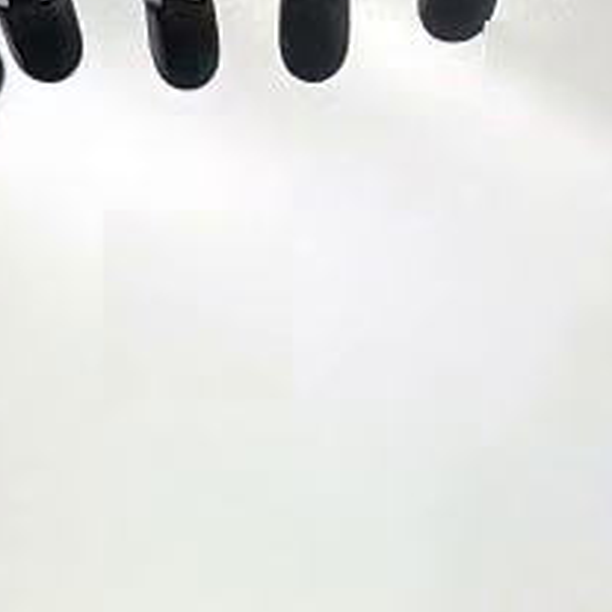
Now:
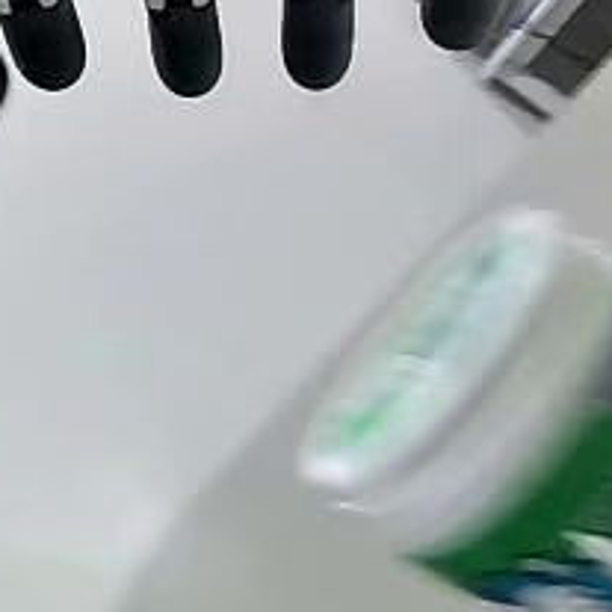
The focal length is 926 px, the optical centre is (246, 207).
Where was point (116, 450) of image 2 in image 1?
out of view
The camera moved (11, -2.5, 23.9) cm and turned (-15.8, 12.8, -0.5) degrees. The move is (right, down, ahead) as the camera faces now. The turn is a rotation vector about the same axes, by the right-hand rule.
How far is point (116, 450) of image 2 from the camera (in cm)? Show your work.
Match in image 1: out of view, so can't triangulate
Depth ≈ 84.8 cm
